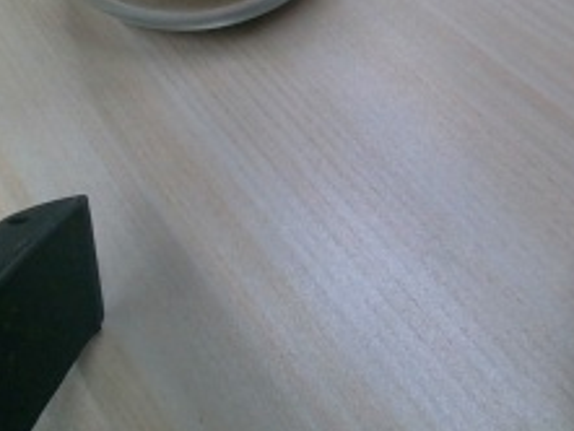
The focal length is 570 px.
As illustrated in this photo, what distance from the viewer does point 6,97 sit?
0.162 metres

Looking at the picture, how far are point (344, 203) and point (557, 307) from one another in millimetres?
57

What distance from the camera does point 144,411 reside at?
5.02 inches

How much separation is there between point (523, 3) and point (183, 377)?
0.148 m

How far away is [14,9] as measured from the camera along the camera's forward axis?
0.574 ft

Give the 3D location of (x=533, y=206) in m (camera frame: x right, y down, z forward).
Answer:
(0.064, -0.002, 0.143)

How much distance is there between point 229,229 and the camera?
0.473 ft

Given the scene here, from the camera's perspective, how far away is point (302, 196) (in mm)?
147

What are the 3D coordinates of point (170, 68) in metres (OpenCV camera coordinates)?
(-0.034, -0.043, 0.164)

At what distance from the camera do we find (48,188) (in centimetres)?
15.0

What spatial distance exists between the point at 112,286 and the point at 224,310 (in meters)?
0.028

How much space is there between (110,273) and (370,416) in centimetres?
7.0

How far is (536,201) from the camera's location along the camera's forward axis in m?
0.144

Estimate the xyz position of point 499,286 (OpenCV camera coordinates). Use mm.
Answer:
(52, 17, 136)

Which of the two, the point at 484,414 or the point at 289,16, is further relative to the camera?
the point at 289,16

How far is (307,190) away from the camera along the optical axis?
148 millimetres

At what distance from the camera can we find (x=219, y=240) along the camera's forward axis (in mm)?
143

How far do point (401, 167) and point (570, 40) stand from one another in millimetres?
71

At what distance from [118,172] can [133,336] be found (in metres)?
0.044
